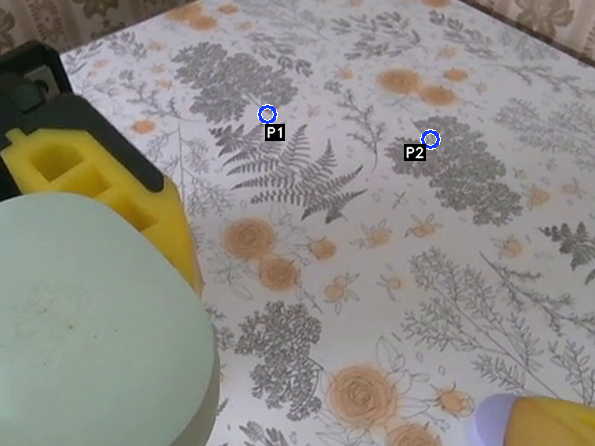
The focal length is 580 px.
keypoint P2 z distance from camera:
51.8 centimeters
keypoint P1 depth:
54.6 centimeters
